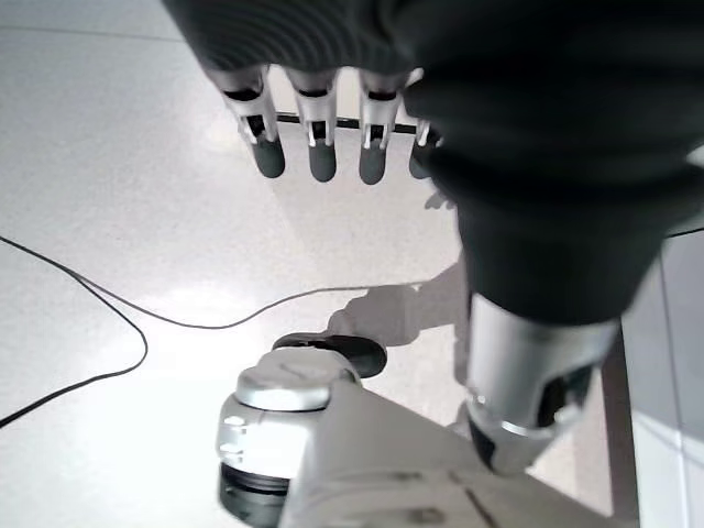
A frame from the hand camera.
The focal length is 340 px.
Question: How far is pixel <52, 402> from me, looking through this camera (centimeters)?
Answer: Around 57.9 centimeters.

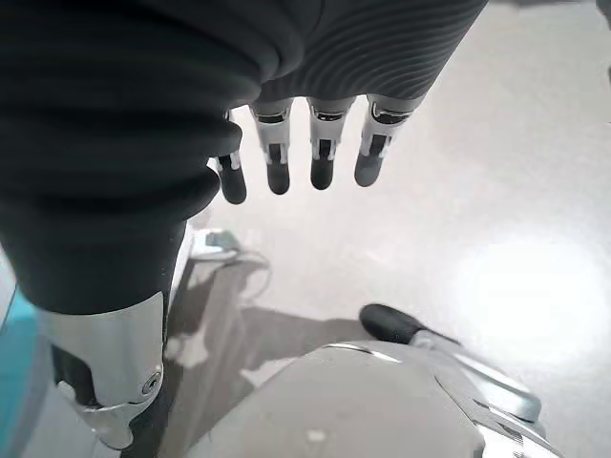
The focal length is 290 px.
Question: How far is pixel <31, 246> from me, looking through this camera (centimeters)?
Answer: Around 5.0 centimeters.

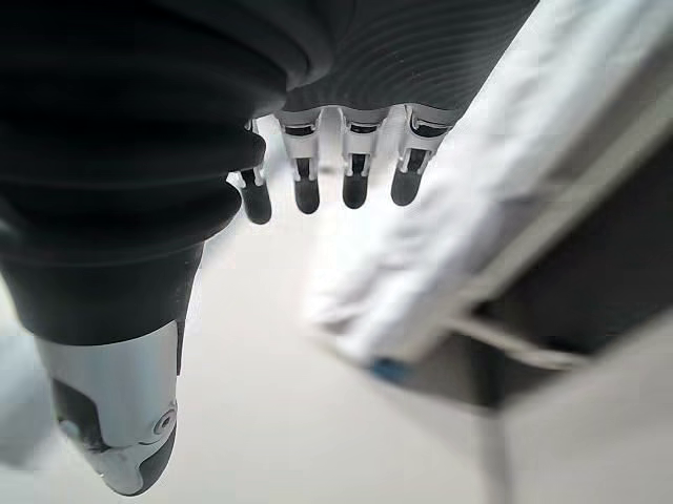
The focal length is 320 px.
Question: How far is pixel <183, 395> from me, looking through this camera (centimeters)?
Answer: Around 87.9 centimeters.

